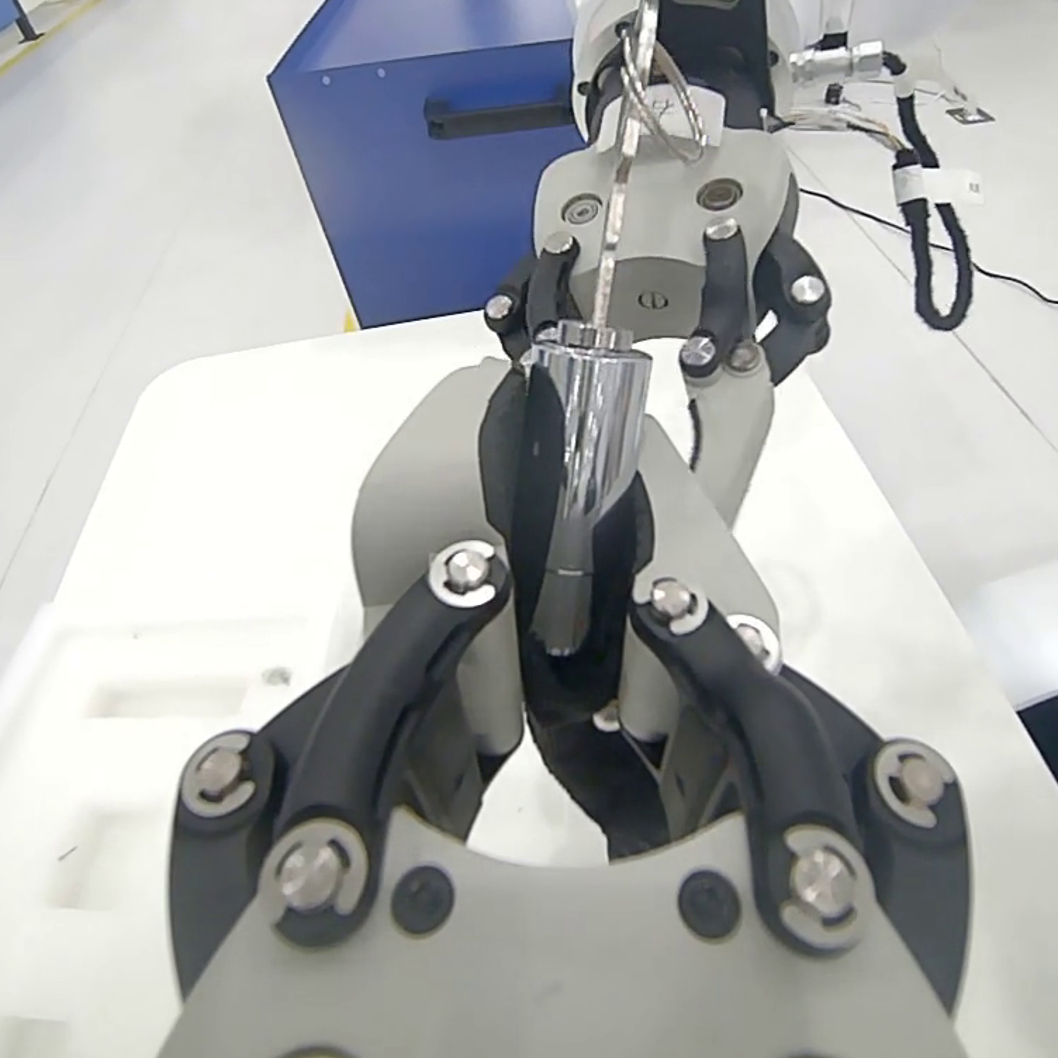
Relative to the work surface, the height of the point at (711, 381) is 27.8 cm.
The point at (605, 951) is 31.4 cm above the work surface.
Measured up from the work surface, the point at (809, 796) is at 31.1 cm.
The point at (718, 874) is 31.1 cm above the work surface.
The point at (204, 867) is 31.2 cm above the work surface.
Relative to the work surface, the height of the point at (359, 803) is 31.4 cm.
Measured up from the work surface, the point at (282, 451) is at 0.0 cm.
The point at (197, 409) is 0.0 cm above the work surface.
